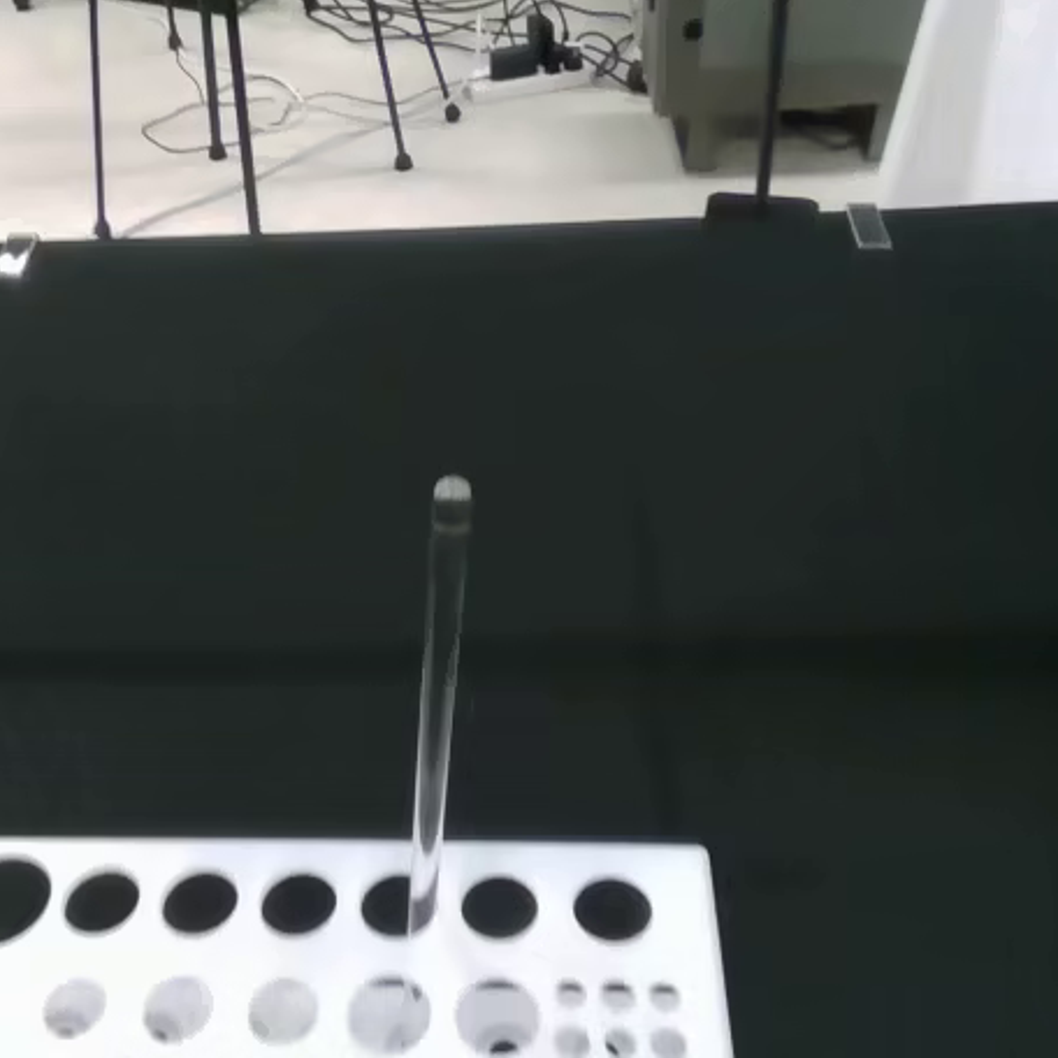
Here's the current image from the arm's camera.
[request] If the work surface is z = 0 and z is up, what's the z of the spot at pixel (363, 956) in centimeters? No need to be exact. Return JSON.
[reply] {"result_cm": 9}
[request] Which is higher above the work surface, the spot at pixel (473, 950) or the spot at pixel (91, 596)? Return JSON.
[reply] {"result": "spot at pixel (473, 950)"}
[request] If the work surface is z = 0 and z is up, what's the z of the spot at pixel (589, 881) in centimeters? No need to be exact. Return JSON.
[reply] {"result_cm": 9}
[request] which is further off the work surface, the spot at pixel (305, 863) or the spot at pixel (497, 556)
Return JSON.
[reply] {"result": "spot at pixel (305, 863)"}
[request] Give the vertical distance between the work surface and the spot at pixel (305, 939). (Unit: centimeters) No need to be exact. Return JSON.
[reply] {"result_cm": 9}
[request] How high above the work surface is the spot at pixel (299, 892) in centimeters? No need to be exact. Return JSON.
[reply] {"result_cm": 8}
